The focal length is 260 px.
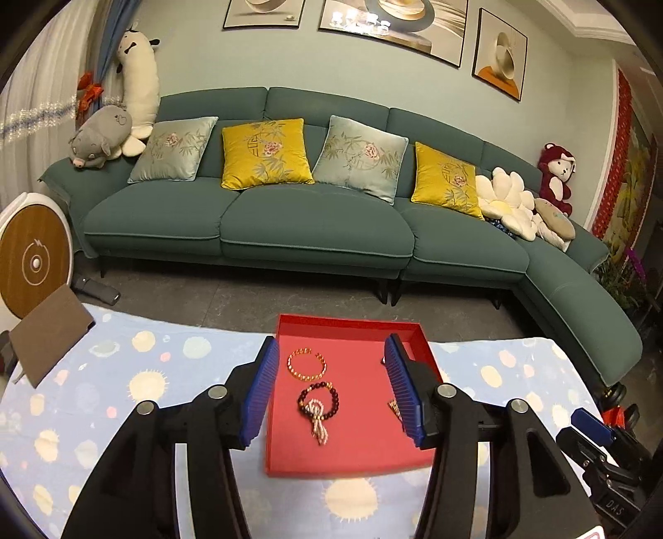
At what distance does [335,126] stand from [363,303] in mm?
899

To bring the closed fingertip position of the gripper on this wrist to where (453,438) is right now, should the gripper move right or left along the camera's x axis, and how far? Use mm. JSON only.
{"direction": "right", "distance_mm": 34}

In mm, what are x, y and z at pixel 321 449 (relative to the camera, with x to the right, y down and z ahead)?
(-14, 212, 270)

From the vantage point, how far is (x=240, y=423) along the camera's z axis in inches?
2.66

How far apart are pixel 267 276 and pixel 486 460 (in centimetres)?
110.2

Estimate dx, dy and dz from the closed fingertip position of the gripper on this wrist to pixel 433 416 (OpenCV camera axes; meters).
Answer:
(0.033, 0.009, -0.061)

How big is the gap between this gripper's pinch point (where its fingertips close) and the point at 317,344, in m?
0.29

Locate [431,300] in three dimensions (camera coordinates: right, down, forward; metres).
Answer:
(0.503, 0.109, 1.237)

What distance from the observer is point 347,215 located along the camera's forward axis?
3.071 ft

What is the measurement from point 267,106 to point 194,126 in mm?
428

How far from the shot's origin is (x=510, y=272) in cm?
100.5

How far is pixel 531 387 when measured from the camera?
0.37 metres

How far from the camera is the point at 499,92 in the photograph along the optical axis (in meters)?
1.21

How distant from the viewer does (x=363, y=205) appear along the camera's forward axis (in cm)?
101.9

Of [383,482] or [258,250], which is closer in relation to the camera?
[383,482]

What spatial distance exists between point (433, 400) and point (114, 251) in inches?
47.40

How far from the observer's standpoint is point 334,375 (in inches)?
14.55

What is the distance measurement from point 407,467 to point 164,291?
112.5 centimetres

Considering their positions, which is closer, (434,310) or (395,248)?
(395,248)

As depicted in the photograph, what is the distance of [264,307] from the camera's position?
101.7 cm

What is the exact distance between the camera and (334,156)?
113.5 cm

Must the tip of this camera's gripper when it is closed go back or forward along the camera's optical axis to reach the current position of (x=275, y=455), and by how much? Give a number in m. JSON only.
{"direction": "forward", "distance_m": 0.120}

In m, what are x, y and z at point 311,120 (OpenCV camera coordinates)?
(-0.117, -0.861, 1.211)

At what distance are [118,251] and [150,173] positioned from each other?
428 millimetres

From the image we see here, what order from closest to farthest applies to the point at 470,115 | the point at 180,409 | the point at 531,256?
the point at 180,409 < the point at 531,256 < the point at 470,115

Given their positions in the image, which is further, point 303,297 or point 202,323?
point 303,297

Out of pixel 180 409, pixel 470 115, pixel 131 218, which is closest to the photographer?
pixel 180 409
